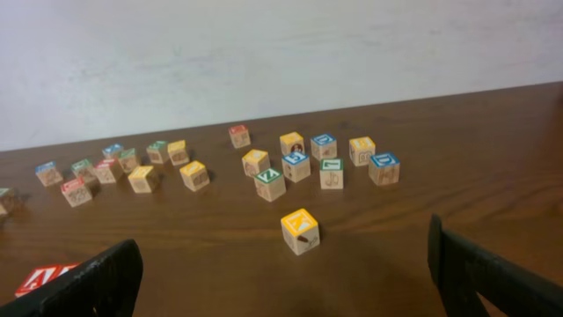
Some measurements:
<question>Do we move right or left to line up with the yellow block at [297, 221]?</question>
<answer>Right.</answer>
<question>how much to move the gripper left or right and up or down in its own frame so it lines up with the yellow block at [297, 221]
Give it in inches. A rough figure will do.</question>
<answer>1 inch right, then 5 inches down.</answer>
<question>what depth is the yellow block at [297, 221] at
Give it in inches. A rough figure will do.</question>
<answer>12 inches.</answer>
